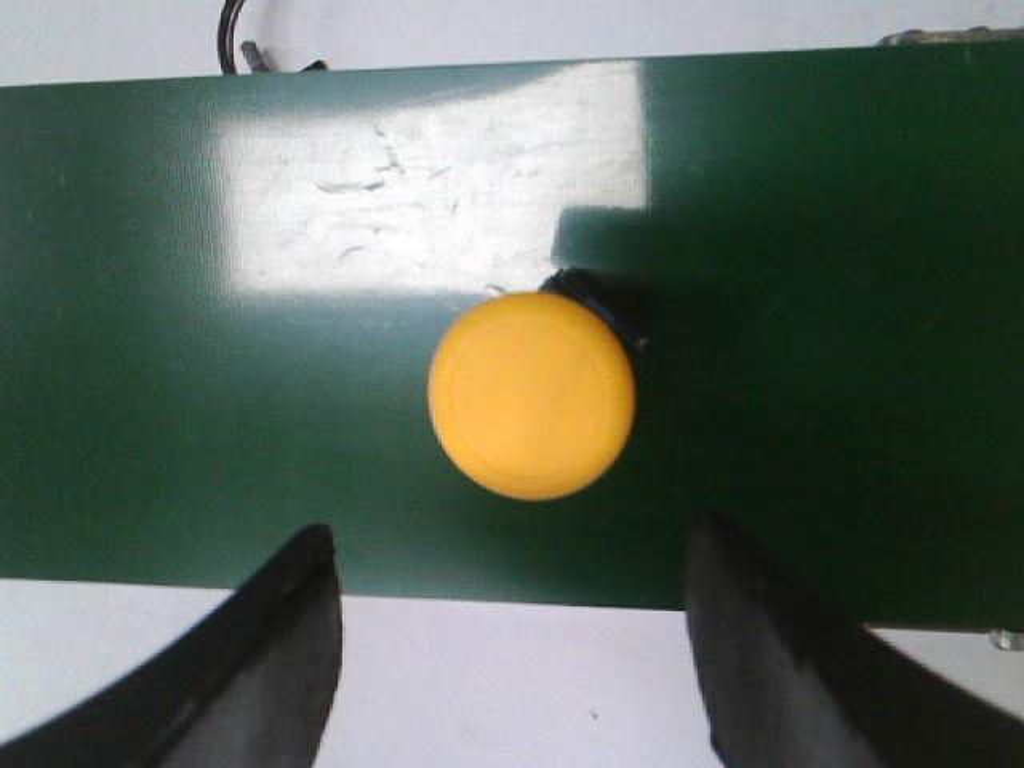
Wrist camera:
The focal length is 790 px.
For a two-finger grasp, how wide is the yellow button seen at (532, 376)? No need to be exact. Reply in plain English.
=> Somewhere near 4 cm.
